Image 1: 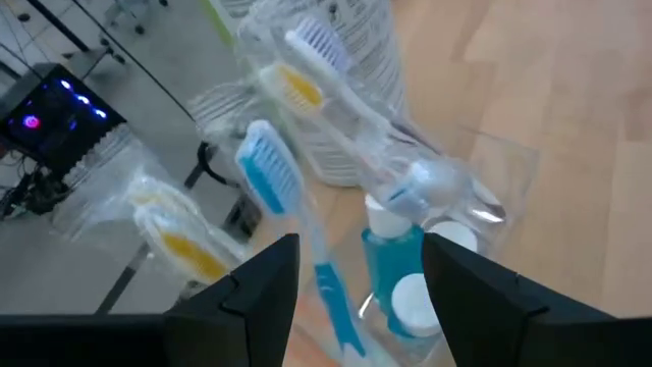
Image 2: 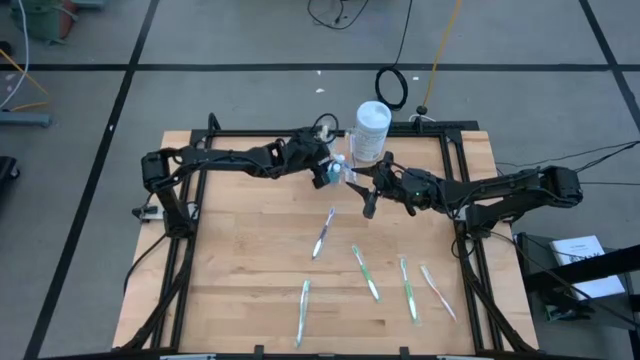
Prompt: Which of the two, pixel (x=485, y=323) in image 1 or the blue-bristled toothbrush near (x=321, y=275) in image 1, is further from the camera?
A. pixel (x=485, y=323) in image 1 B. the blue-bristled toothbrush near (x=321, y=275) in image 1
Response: B

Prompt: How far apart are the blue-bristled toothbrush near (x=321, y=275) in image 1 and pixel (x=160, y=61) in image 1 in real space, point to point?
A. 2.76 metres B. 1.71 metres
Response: A

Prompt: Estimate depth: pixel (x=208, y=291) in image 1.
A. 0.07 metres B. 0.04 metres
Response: A

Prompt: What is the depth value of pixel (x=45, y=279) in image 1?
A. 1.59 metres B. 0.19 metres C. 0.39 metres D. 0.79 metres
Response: A

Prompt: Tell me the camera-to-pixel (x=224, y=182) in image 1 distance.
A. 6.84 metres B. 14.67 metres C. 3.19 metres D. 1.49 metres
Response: D

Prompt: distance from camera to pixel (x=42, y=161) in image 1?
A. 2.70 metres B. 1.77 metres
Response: B

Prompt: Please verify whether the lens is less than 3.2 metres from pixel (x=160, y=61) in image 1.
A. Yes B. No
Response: A

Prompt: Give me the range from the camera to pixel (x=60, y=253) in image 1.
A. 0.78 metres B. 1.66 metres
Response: B

